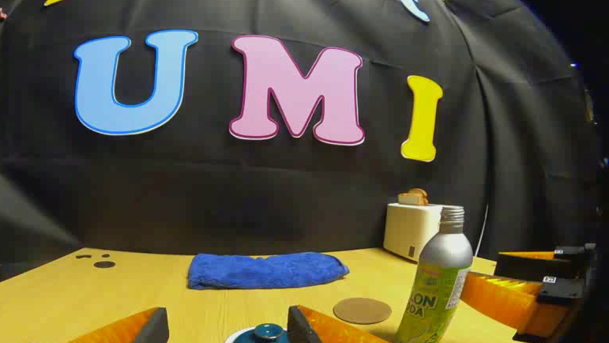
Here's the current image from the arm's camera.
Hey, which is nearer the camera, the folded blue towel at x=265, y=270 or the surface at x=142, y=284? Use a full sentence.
Comparing the folded blue towel at x=265, y=270 and the surface at x=142, y=284, the smaller distance from the camera belongs to the surface at x=142, y=284.
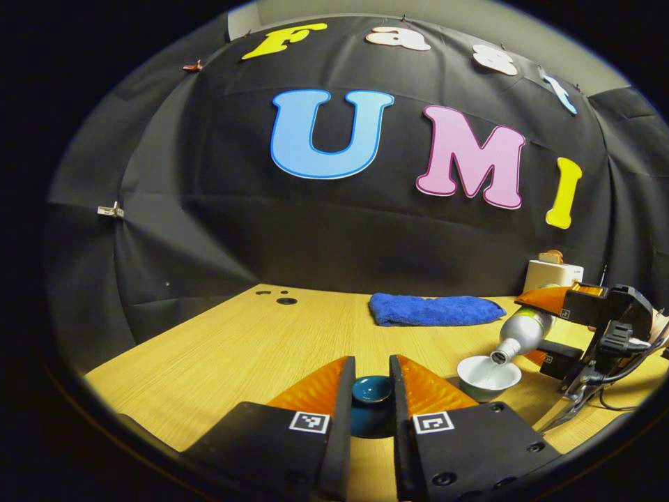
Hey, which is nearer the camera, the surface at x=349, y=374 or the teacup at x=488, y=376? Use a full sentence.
Comparing the surface at x=349, y=374 and the teacup at x=488, y=376, the smaller distance from the camera belongs to the surface at x=349, y=374.
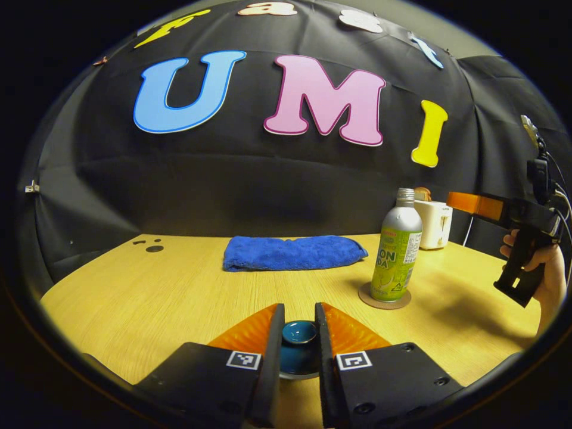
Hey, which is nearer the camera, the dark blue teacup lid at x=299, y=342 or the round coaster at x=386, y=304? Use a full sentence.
Comparing the dark blue teacup lid at x=299, y=342 and the round coaster at x=386, y=304, the smaller distance from the camera belongs to the dark blue teacup lid.
